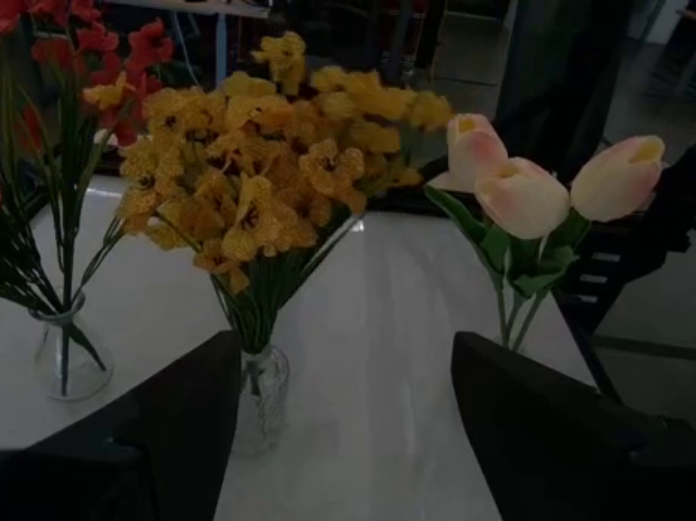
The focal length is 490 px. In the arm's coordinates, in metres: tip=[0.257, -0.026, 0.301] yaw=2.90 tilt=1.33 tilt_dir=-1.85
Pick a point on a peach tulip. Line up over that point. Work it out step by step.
Peach tulip: pixel (619, 178)
Spot straight below the gripper: below the image
Error right in the image ≈ 0.133 m
Error up in the image ≈ 0.128 m
Image right, in the arm's axes = (cos(yaw), sin(yaw)) = (cos(2.90), sin(2.90)) = (-0.971, 0.239)
Image up, in the arm's axes = (-sin(yaw), cos(yaw)) = (-0.239, -0.971)
Move = error right × image right + error up × image up = 0.133 × (-0.971, 0.239) + 0.128 × (-0.239, -0.971) = (-0.160, -0.093) m
New position = tip + move = (0.257, -0.026) + (-0.160, -0.093) = (0.097, -0.119) m
Length of the move = √((-0.160)² + (-0.093)²) = 0.185 m
Lined up to begin with (within 0.02 m)? 0.185 ≥ 0.02, so no
